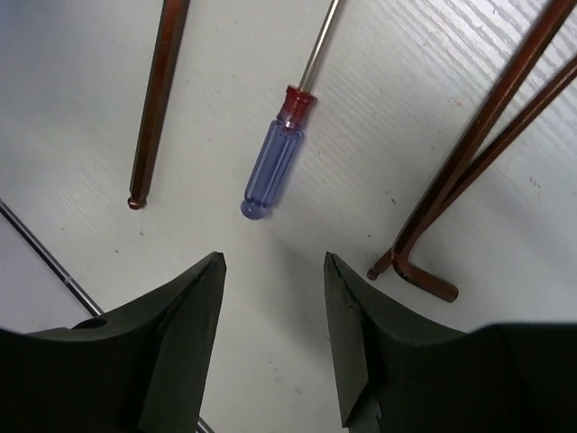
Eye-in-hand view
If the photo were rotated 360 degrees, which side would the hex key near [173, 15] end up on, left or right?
Left
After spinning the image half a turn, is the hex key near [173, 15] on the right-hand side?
Yes
